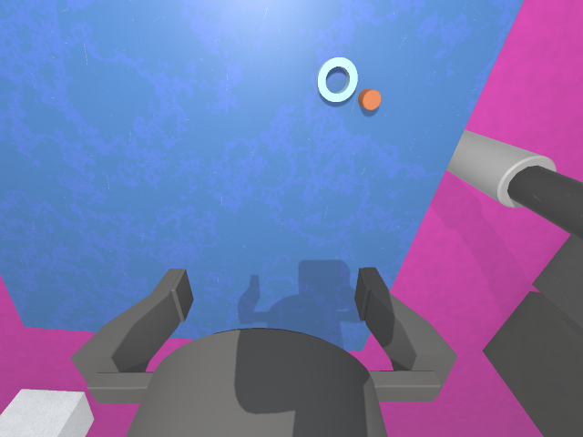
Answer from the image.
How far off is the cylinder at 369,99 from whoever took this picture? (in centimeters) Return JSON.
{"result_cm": 35.4}

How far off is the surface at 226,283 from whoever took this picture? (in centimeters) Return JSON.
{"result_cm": 53.7}

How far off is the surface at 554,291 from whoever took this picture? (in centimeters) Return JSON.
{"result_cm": 143.5}

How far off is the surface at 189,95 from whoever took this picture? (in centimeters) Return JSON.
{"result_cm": 36.9}

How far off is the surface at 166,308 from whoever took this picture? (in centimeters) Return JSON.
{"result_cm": 12.5}

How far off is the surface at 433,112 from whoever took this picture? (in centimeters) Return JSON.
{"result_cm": 39.2}

